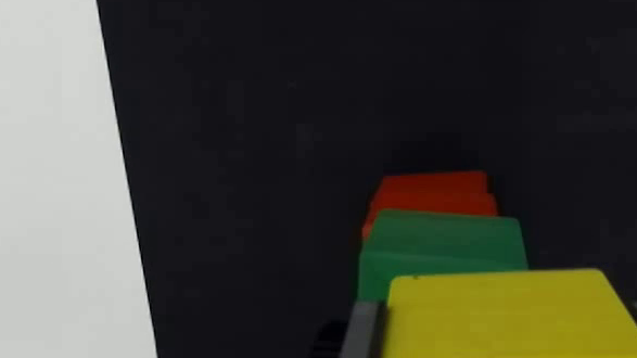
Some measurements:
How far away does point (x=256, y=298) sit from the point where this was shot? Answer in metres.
0.426 m.
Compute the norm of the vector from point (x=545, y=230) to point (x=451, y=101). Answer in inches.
3.1 in.
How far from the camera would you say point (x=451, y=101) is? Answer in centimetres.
37.6 cm.
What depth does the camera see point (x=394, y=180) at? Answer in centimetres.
38.4 cm.
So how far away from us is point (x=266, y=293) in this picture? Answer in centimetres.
42.4 cm.
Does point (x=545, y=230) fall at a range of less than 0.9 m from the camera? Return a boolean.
True
